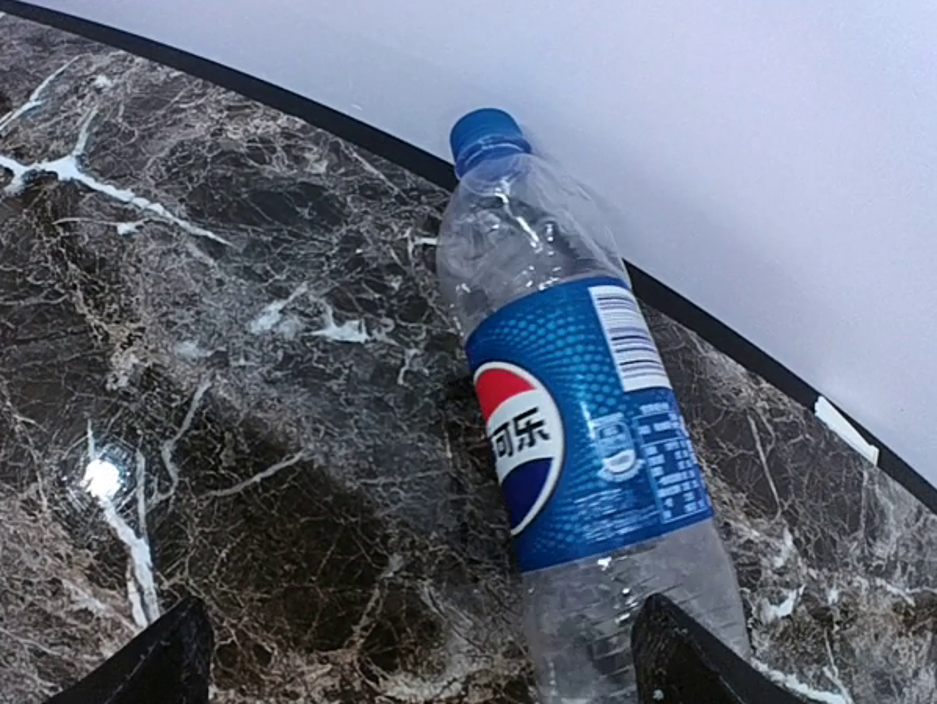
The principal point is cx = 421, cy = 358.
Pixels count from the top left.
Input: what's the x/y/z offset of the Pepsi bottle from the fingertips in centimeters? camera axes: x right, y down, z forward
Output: (4.6, -1.7, 2.9)
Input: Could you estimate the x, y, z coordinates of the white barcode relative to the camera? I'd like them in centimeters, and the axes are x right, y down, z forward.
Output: (5.7, -0.6, 14.0)
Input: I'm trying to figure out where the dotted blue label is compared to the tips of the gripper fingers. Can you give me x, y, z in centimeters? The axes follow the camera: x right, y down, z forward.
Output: (4.3, -2.4, 3.3)
